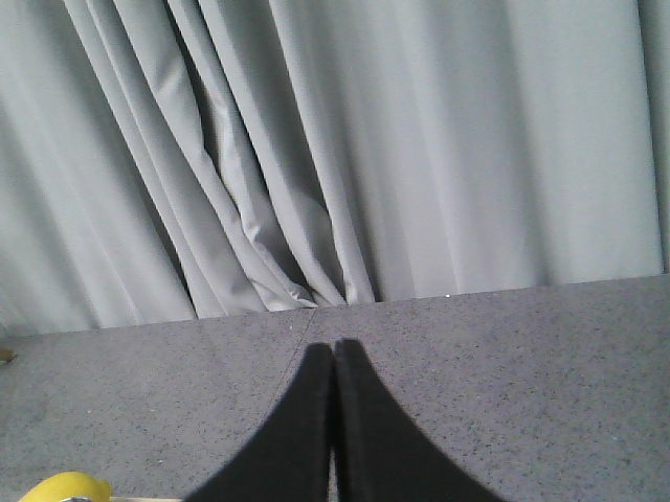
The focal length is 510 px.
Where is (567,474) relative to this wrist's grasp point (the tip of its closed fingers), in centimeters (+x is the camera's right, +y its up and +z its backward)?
(17.4, -14.7, -27.7)

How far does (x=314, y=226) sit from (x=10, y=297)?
56.2 centimetres

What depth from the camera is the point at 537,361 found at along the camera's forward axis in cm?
51.4

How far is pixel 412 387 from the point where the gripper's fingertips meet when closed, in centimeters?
43.4

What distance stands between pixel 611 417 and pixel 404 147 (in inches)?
14.04

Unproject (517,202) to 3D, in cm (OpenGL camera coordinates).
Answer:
(20.9, 4.4, -60.2)

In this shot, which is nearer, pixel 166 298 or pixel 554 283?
pixel 554 283

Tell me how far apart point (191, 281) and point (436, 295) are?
35.8cm

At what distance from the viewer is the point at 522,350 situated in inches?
21.05

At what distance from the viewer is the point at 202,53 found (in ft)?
1.909

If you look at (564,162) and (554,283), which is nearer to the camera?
(564,162)

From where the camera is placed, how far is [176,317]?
31.68 inches

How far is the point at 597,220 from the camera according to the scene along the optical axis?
0.588 m

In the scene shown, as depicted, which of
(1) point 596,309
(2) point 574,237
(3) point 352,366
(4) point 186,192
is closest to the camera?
(3) point 352,366

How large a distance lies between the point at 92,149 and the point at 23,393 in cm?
35.6

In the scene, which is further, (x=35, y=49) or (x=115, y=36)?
(x=35, y=49)

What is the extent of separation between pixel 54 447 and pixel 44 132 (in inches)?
15.77

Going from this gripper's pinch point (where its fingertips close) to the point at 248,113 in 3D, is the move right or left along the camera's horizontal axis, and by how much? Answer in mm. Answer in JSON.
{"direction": "left", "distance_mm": 106}

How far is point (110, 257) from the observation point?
2.544ft

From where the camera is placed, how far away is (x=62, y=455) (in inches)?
22.70

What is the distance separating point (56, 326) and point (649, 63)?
0.924m

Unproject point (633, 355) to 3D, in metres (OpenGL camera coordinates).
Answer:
(0.278, -0.108, -0.487)

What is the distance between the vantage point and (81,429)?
61.3 cm

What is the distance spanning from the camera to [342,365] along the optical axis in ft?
0.324

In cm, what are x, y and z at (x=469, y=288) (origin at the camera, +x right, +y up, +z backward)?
(16.8, -6.2, -66.1)

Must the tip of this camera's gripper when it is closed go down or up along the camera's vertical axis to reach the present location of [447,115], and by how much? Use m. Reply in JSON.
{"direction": "up", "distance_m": 0.169}

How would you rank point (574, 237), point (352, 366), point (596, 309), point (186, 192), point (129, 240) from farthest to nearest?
point (129, 240)
point (186, 192)
point (574, 237)
point (596, 309)
point (352, 366)
